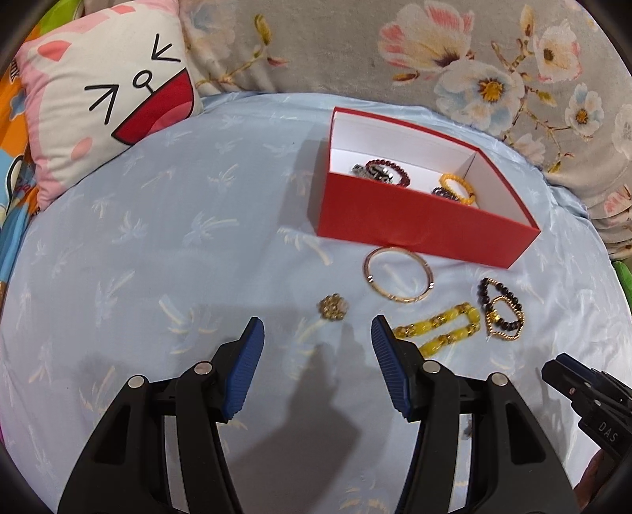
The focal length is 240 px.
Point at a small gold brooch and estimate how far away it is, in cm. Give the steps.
Pixel: (332, 307)
Edges: (318, 307), (347, 307)
Span in pixels = 347 - 318 = 29 px
Actual span: about 2.0 cm
Distance from the camera = focal length * actual span / span in pixels = 240 * 2.0 / 29 = 16.6 cm
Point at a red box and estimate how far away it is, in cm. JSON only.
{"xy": [418, 222], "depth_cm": 18.4}
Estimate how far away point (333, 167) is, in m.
0.288
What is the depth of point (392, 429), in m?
0.117
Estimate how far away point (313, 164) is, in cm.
28.8
